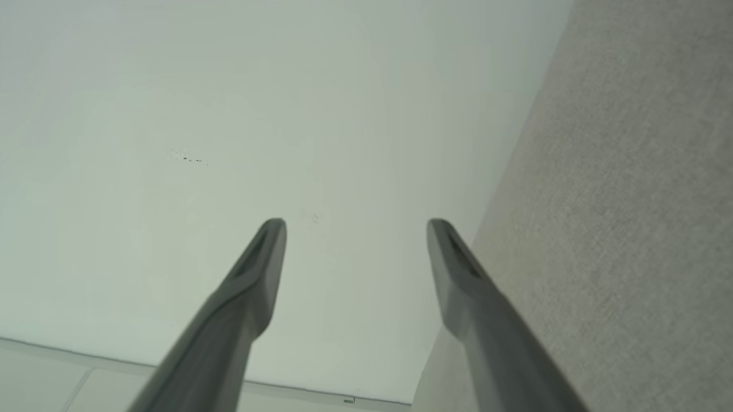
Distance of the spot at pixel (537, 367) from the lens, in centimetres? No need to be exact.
6 cm

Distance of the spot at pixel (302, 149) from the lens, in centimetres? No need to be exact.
66 cm

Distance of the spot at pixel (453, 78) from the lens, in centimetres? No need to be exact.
58 cm

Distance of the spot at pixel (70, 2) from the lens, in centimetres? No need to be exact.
54 cm

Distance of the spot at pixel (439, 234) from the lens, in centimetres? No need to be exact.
10 cm

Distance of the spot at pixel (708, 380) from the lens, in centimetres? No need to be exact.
16 cm

